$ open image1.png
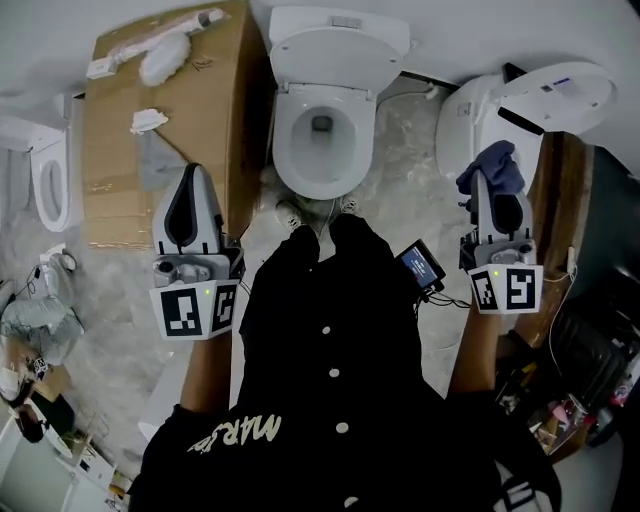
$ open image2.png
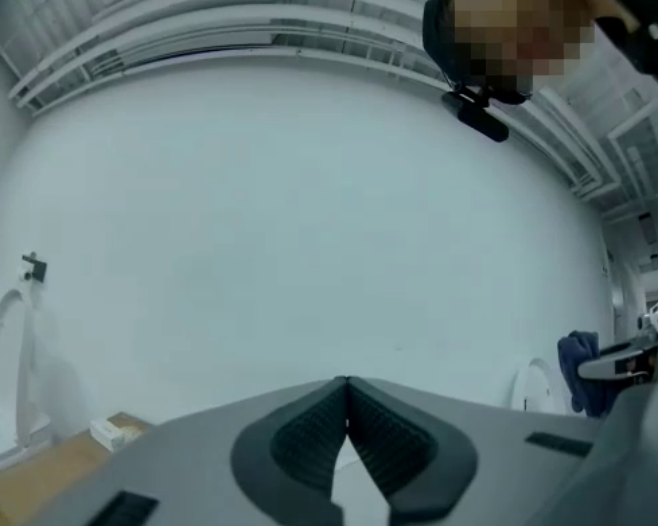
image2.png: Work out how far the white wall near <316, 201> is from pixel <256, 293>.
My estimate is 0.386 m.
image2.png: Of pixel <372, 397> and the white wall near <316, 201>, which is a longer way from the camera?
The white wall near <316, 201> is the more distant one.
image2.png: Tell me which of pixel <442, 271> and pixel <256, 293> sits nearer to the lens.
Pixel <256, 293> is closer to the camera.
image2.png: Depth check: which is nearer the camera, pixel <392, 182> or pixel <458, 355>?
I'd say pixel <458, 355>.
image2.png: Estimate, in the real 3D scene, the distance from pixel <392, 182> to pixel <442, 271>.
approx 0.415 m
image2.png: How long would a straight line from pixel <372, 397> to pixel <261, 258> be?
Roughly 0.619 m in a straight line.
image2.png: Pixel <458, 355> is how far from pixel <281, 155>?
Roughly 1.043 m.
